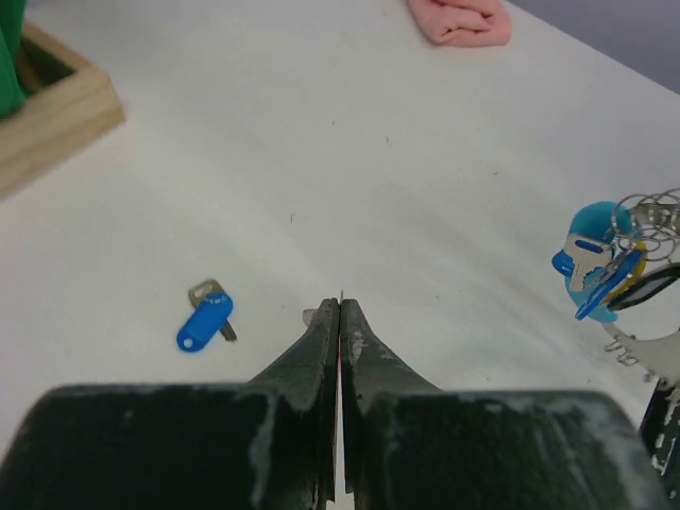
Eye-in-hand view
The estimated distance from the table located at (351,138) to the red key located at (339,349) is thirty-four centimetres.
The direct distance between point (121,166) and the blue key located at (205,317) works out to seventeen centimetres.
The red key located at (339,349) is at a depth of ten centimetres.
The additional distance from the camera to the table located at (351,138), beyond the blue key located at (205,317), is twelve centimetres.
